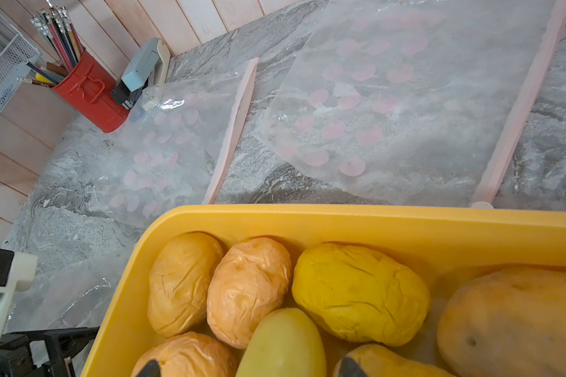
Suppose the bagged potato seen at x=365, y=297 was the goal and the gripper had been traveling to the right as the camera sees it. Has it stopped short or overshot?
Stopped short.

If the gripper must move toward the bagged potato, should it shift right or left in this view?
Right.

